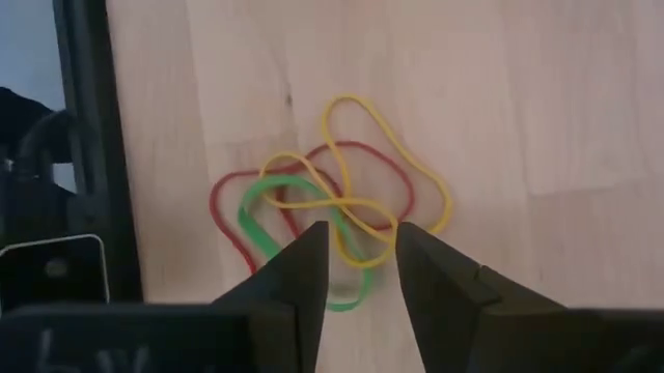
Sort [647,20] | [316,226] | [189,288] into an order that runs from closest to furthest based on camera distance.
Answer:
[316,226] → [647,20] → [189,288]

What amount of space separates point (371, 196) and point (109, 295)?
129 mm

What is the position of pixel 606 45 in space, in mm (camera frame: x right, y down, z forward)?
(103, -52, 124)

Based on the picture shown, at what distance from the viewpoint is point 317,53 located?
5.72 inches

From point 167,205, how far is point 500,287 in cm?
14.7

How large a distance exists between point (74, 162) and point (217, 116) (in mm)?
75

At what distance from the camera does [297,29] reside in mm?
147

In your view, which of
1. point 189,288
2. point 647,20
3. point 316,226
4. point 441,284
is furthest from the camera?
point 189,288

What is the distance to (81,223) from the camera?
15.3 cm

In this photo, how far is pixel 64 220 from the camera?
148 millimetres

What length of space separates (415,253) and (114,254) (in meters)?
0.144

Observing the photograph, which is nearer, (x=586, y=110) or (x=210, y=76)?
(x=586, y=110)

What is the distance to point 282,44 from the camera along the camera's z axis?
5.84 inches

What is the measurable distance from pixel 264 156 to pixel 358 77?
0.054 meters

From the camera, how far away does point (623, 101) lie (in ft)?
0.406

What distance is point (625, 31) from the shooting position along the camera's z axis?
0.404ft

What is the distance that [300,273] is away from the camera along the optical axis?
6.9 centimetres

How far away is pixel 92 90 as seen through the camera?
16.4 cm

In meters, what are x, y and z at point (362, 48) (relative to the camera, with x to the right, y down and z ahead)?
(0.013, -0.057, 0.142)

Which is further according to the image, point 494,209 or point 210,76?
point 210,76

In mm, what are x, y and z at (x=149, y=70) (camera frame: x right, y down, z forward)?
(-88, -54, 162)

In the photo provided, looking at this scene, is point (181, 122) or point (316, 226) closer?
point (316, 226)
